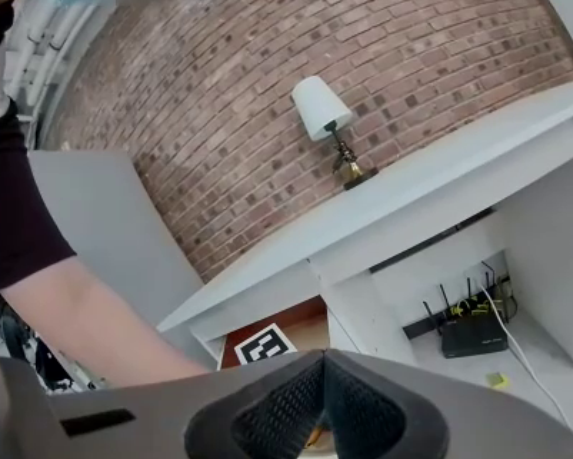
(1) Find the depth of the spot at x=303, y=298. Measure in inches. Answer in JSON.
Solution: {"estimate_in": 13.3}
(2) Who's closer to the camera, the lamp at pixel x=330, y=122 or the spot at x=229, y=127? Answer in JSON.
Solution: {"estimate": "lamp at pixel x=330, y=122"}
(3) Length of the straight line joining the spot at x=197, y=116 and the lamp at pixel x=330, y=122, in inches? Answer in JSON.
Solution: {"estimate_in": 24.8}
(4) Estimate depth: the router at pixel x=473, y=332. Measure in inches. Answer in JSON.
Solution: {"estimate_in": 22.8}
